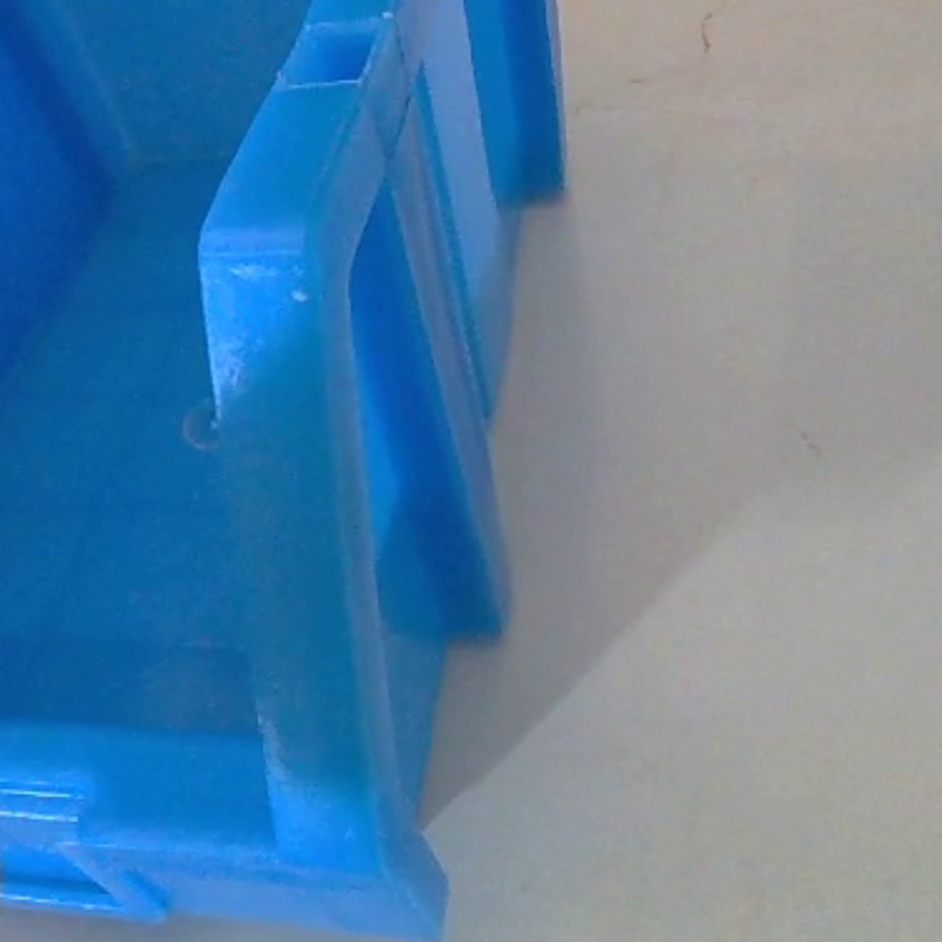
If I poke the translucent blue plastic three-compartment tray seen at (106, 542) on its left side, will it slide toward the centre of the photo?
A. no B. yes

B

Going by the picture, should the translucent blue plastic three-compartment tray seen at (106, 542) be shifted left or right to make it less off-centre?
A. right B. left

A

